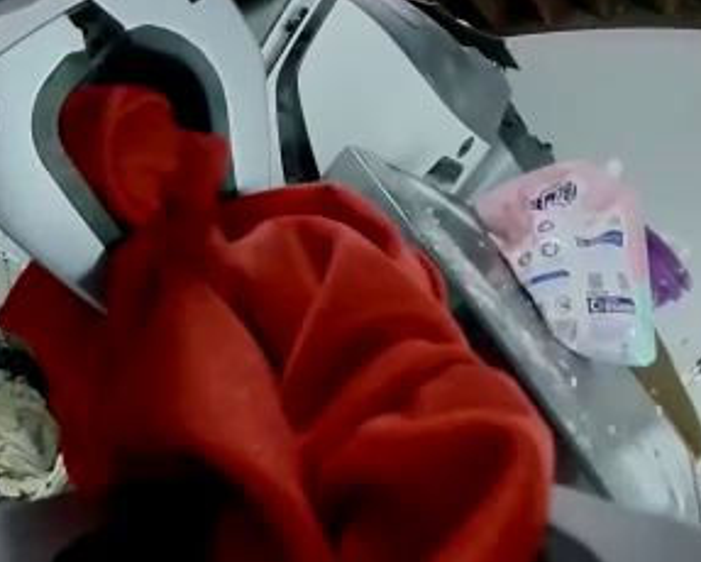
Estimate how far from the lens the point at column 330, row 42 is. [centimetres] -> I'd say 59.9 cm.
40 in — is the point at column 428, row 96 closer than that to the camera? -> Yes
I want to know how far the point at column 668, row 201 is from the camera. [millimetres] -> Its depth is about 1197 mm.
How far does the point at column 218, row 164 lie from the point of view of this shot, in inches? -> Roughly 3.9 in.
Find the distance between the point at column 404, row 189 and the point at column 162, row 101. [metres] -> Straight line: 0.333 m.
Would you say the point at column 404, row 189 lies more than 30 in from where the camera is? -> No
